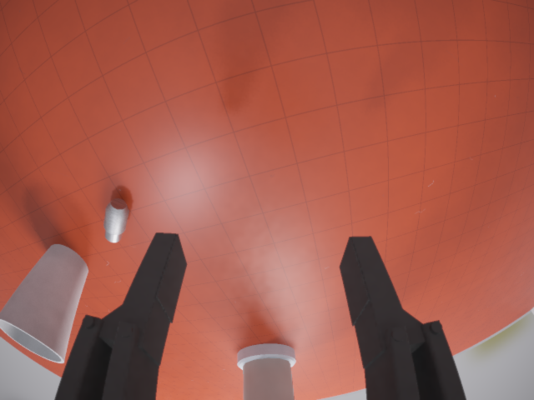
Looking down the gripper's axis, how far ahead of the tips is the spot at [245, 293]? I need it in cm. Tell me briefly.
Answer:
Close to 7.3 centimetres.
Please find the distance between the plug and the gripper's fingertips. I need it in cm. Tell me briefly.
Answer:
About 12.6 centimetres straight-line.
Does the spot at [290, 143] sit on the left-hand side of the gripper in this picture?
Answer:
no
Before grasping the cup, should you move the gripper right?
Answer:
no
For alignment with the spot at [342, 172], what lateral step should the arm take? I need it in cm. Tell me briefly.
Answer:
5.5 centimetres right or so.
How far do I need to slide sideways to line up with the spot at [245, 293]? I need it in cm. Tell me briefly.
Answer:
Roughly 2.1 centimetres left for the spot at [245, 293].
find the forward offset of the spot at [342, 172] from the fingertips along the gripper's axis
I need it in cm. Tell me briefly.
Answer:
Estimated 8.2 centimetres.
How much further along its pointing direction must the tool tip go to reach the level of the spot at [290, 143]? I need it in cm. Tell me briefly.
Answer:
Approx. 8.0 centimetres.
